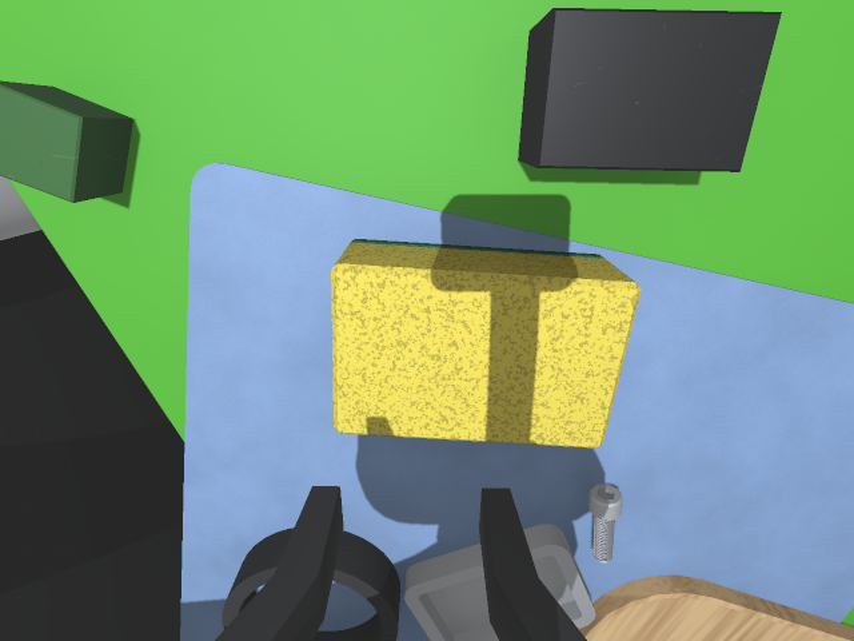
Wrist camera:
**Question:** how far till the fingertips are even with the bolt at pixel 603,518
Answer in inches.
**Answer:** 3in

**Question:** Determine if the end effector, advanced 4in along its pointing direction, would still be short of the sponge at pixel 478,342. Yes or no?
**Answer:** No

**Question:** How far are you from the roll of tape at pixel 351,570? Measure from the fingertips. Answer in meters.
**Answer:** 0.14m

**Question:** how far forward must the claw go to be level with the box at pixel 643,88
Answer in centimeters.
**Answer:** 6cm

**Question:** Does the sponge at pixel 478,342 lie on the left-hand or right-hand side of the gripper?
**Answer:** Right

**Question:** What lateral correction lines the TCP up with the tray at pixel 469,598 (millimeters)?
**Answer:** Right 27mm

